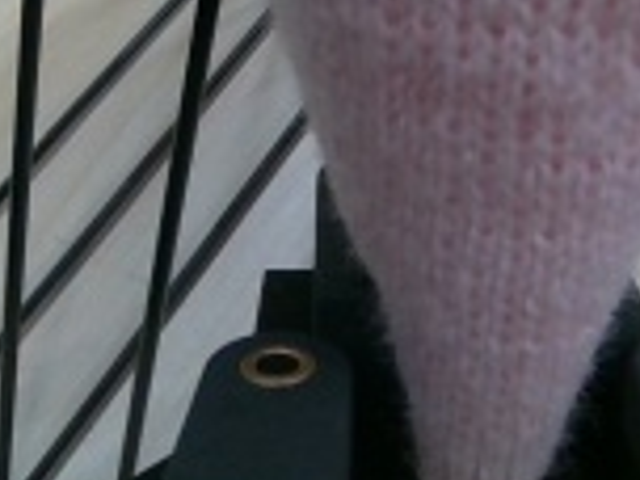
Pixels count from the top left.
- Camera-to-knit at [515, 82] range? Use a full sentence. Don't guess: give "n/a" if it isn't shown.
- The distance between the camera and the knit at [515, 82] comes out to 57 millimeters.
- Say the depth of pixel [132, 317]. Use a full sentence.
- Relative to the camera, pixel [132, 317] sits at a depth of 264 millimeters.
